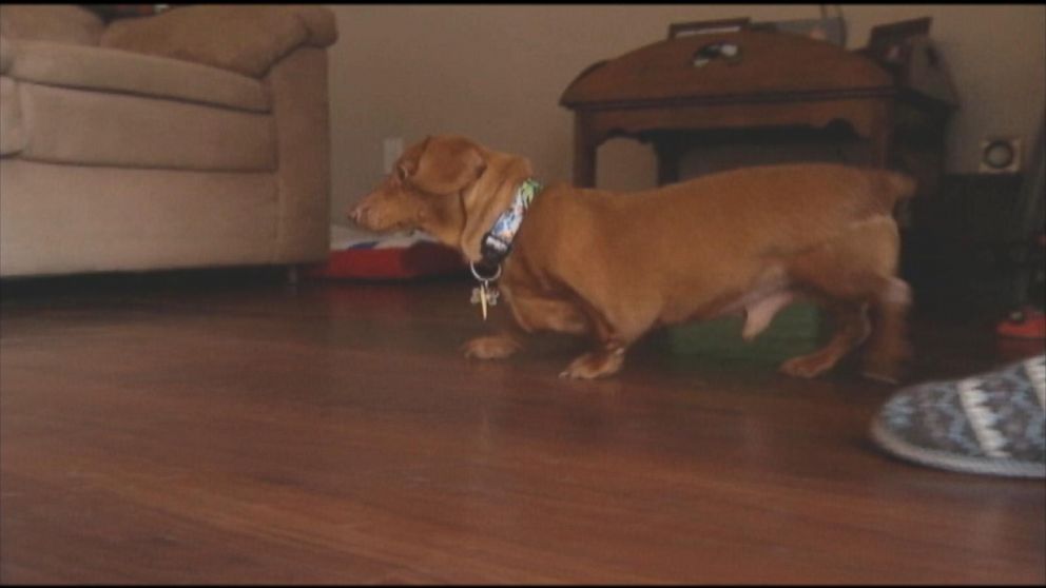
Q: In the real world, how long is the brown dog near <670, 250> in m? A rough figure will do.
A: 0.6
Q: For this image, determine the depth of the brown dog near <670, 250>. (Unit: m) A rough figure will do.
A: 1.9
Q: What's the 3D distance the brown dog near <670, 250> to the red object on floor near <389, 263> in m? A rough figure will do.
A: 1.3
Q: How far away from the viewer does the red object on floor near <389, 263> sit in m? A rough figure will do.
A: 3.2
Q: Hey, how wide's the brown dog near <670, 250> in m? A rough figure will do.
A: 0.2
